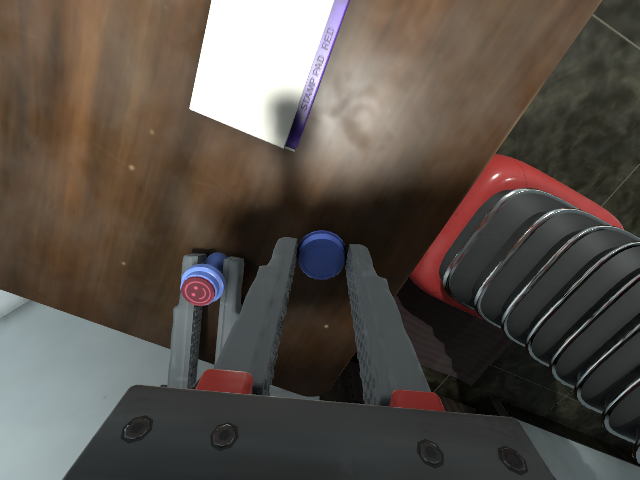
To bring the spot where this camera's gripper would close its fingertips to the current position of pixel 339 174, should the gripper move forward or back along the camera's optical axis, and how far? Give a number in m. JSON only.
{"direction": "forward", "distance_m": 0.024}

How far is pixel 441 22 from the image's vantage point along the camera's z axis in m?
0.159

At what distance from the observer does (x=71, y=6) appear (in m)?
0.158

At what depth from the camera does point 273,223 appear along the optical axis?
8.13 inches

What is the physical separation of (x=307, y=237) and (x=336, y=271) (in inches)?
1.02

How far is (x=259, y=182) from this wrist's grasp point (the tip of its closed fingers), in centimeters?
7.0

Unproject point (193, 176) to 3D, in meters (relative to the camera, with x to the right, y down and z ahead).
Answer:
(-0.087, -0.044, 0.194)

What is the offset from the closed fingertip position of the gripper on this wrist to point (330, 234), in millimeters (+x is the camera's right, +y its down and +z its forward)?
(5, -11, -6)

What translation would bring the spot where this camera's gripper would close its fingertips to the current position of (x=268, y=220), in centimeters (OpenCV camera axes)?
(-3.9, -2.2, 3.8)

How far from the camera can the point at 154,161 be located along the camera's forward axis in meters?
0.190

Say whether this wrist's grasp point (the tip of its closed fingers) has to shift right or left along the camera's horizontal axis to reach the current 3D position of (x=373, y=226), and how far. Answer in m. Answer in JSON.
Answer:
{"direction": "right", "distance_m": 0.038}

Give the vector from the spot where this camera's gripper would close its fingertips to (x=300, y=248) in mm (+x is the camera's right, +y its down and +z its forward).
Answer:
(-12, -3, -7)

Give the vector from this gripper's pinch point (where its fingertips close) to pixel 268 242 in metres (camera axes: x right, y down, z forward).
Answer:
(-0.040, -0.006, 0.044)

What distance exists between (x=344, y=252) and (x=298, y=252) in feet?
0.090

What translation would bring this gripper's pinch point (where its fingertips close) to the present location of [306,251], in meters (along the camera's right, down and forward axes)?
(-0.009, -0.002, -0.008)

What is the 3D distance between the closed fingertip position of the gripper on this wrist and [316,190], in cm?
5.2

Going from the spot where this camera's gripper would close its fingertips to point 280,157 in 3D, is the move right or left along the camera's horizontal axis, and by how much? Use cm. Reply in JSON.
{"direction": "left", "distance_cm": 2.7}

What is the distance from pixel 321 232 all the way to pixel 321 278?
27 mm

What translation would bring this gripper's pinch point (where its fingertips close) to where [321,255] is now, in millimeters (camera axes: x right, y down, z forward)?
(0, 1, -7)

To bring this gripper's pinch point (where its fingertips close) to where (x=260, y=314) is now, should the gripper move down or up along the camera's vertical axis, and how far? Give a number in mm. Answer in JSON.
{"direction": "down", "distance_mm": 17}
